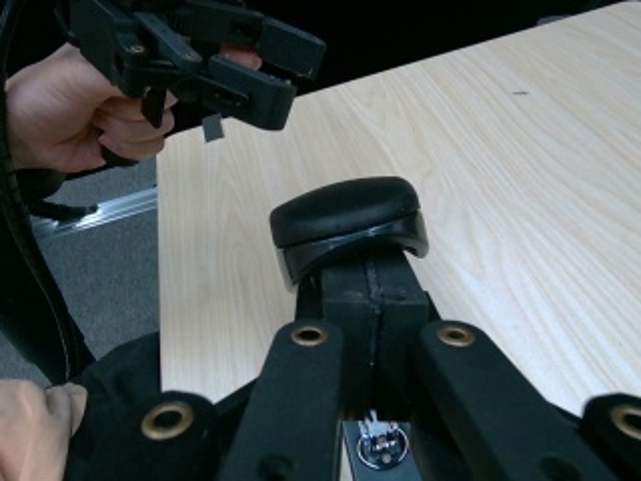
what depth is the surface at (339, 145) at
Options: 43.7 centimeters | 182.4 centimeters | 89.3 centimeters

43.7 centimeters

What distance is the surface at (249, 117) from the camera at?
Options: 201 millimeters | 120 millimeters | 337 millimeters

201 millimeters

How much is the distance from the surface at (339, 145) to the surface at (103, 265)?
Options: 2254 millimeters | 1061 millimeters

1061 millimeters

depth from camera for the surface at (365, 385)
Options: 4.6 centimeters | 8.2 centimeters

8.2 centimeters

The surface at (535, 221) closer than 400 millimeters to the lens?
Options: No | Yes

Yes

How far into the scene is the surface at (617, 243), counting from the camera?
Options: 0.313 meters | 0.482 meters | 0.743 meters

0.313 meters

